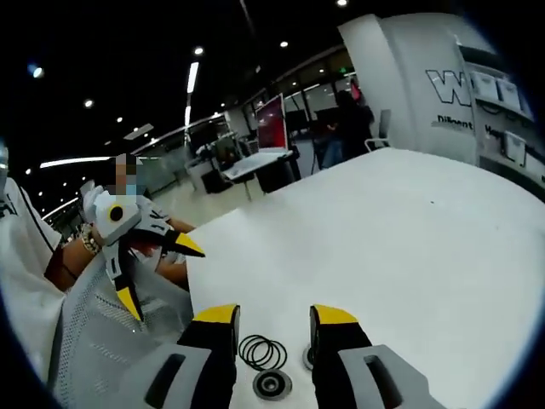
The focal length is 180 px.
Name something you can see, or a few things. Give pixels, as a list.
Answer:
- rings (262, 353)

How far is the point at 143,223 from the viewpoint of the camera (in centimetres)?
21.3

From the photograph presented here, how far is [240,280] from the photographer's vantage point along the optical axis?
1.020 ft

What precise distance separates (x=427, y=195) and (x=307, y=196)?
37.5 centimetres

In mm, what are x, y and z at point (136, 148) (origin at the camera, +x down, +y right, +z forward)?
(-1795, -3663, 3497)

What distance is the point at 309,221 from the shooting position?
0.425m

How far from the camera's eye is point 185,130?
392.9 centimetres

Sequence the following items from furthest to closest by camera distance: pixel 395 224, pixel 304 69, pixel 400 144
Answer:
1. pixel 304 69
2. pixel 400 144
3. pixel 395 224

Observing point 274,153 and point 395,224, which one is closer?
point 395,224

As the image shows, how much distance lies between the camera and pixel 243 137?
4623 millimetres

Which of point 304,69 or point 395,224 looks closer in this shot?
point 395,224

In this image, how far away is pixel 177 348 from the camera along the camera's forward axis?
0.051m

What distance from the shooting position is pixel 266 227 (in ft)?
1.479

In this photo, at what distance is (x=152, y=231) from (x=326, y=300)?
269 millimetres

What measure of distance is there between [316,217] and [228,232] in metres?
0.235

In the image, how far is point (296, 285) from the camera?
0.272 metres

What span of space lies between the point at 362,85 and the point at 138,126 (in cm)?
452.4

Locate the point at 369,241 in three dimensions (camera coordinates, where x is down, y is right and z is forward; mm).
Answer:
(48, 180, 309)
